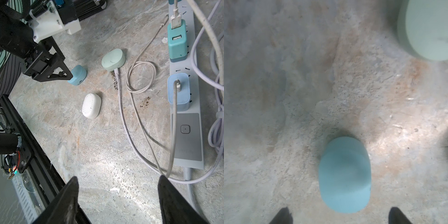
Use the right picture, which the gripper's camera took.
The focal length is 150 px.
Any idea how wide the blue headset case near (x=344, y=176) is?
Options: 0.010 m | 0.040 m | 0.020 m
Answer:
0.040 m
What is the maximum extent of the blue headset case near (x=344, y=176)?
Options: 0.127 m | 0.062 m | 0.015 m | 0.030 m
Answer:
0.062 m
